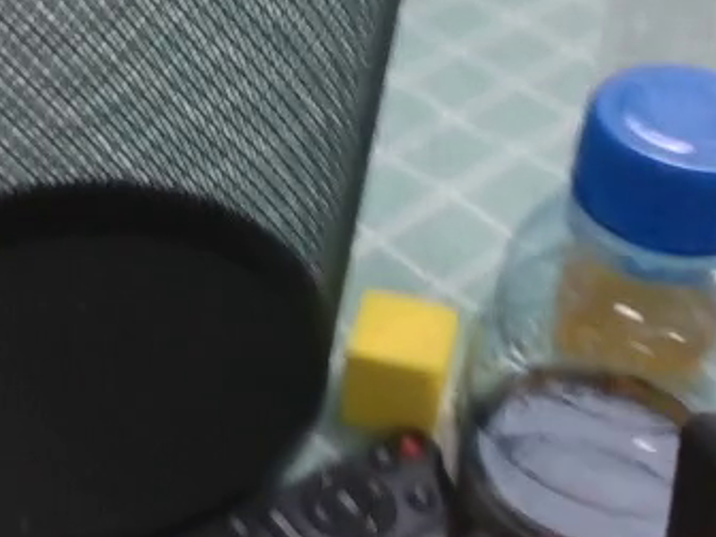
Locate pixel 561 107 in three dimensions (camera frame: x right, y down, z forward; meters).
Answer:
(0.097, -0.077, 0.621)

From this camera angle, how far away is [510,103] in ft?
2.040

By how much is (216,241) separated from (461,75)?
331 millimetres

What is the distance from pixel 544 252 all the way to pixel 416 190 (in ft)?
0.943

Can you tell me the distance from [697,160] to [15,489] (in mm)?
230

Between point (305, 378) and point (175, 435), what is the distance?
0.158ft

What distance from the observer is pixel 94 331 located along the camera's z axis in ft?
1.107

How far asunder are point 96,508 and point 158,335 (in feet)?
0.238

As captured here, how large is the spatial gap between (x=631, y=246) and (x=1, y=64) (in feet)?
0.448

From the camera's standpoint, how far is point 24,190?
11.82 inches

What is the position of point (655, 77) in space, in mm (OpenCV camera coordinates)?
(60, -38, 263)

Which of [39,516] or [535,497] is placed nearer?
[535,497]

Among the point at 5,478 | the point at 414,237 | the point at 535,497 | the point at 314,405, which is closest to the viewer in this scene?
the point at 535,497

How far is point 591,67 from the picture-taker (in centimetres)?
65.0

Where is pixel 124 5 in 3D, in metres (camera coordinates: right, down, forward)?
(-0.049, -0.056, 0.268)

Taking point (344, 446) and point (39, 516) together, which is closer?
point (39, 516)

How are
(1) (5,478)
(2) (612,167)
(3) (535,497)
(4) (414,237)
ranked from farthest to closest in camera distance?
(4) (414,237) → (1) (5,478) → (3) (535,497) → (2) (612,167)

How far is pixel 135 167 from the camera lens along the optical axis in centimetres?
30.3

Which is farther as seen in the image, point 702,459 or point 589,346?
point 589,346

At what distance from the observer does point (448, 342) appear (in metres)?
0.449

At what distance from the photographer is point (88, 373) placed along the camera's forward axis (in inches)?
13.72

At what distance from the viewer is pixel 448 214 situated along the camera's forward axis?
0.556m

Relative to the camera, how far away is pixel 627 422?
277 millimetres
